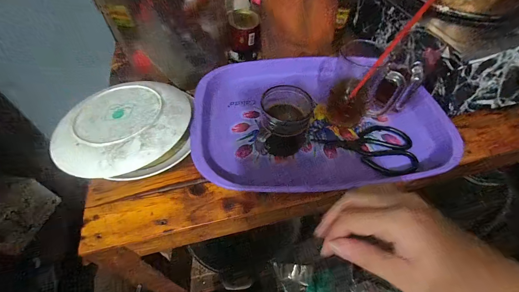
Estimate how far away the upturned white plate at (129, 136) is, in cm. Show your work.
Opposite edges: (50, 157), (192, 99)
Real size ≈ 22.0 cm
Size in the image = √((192 - 50)² + (157 - 99)²) = 153 px
Focal length ≈ 250 px
Depth = focal length · real size / size in the image = 250 · 22.0 / 153 = 35.9 cm
